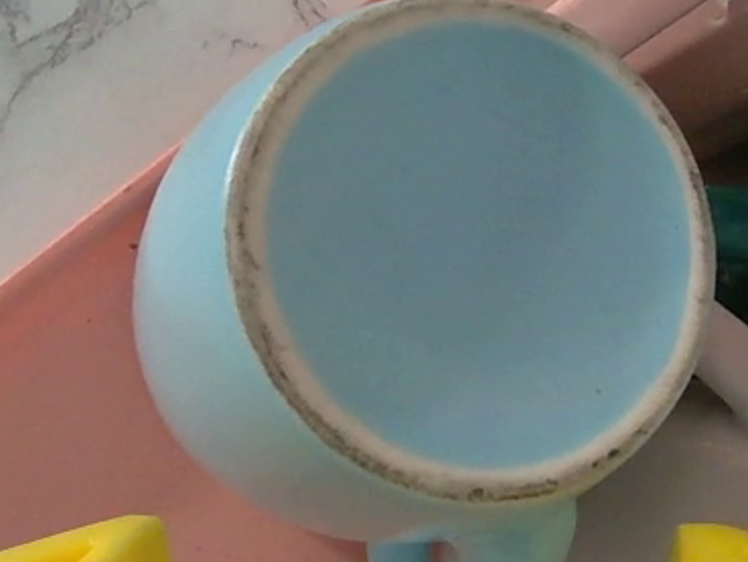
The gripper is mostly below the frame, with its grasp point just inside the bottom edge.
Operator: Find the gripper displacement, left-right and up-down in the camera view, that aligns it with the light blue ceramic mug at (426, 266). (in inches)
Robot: Right: 0.0 inches / up: 1.4 inches.
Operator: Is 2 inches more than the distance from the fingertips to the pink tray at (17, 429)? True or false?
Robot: False.
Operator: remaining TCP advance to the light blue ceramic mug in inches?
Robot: Approximately 0.3 inches.
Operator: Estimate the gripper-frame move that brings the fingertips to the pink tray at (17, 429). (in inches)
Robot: Left: 3.3 inches / down: 1.1 inches / forward: 2.4 inches.
